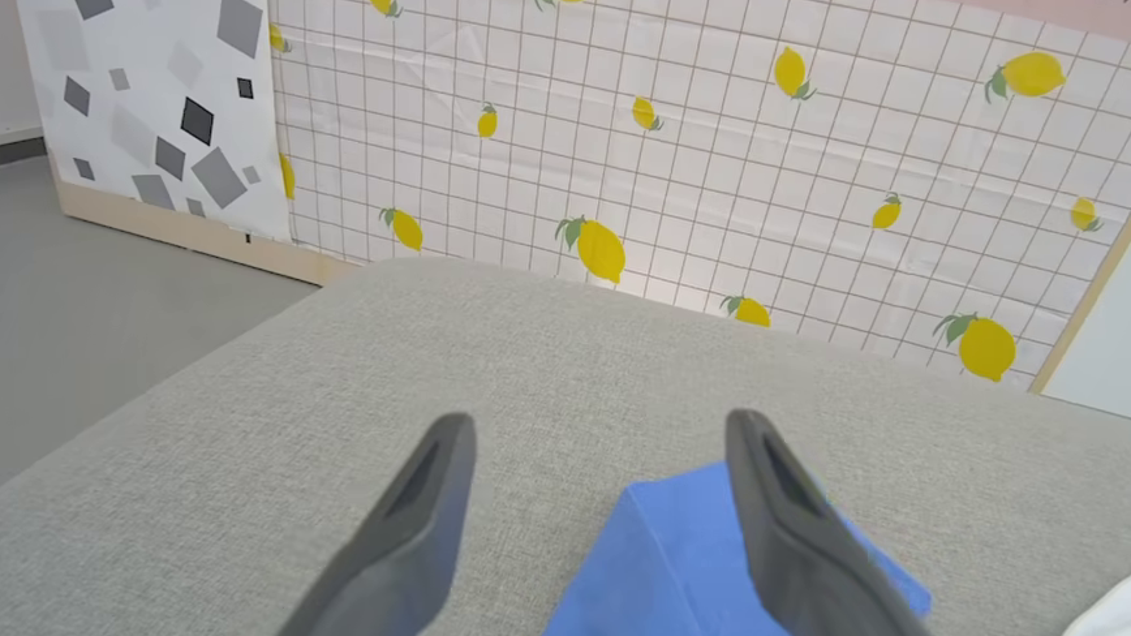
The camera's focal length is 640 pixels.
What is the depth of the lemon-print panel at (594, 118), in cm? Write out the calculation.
True size ≈ 124.4 cm
Endpoints: (267, 56), (1124, 220)
Size in pixels = √((1124 − 267)² + (220 − 56)²) = 873 px
Depth = focal length × true size / size in pixels = 640 × 124.4 / 873 = 91.2 cm
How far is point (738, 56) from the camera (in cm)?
82.8
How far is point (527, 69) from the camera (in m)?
0.901
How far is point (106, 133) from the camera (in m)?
1.133
